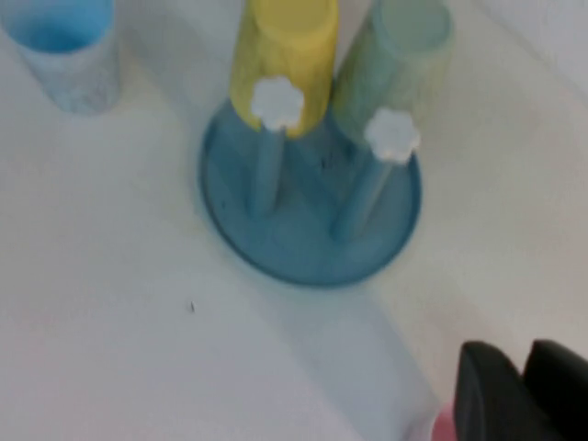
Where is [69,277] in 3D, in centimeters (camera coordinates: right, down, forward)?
(-16.2, 3.8, 41.5)

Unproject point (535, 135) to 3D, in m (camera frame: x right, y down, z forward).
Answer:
(0.242, -0.089, 0.543)

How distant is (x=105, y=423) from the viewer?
38.2cm

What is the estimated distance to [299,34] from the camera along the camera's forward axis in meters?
0.348

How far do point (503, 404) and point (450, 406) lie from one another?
372mm

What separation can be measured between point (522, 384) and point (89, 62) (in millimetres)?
401

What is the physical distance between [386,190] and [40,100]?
310mm

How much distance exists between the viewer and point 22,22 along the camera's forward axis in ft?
1.352

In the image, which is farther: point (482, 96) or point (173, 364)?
point (482, 96)

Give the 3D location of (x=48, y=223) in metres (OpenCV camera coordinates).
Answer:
(-0.183, -0.002, 0.428)

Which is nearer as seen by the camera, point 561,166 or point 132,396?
point 132,396

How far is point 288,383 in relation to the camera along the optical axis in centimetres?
42.0

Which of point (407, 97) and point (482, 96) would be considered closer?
point (407, 97)

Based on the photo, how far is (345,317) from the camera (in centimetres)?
44.9

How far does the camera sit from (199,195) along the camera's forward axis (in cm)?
46.6

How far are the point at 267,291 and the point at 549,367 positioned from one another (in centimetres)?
34.3

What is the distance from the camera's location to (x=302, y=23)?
35.0 centimetres

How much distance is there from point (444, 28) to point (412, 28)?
0.072 ft

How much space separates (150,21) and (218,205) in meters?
0.194

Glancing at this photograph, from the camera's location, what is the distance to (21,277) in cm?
40.9

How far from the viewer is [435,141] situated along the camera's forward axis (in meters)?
0.525
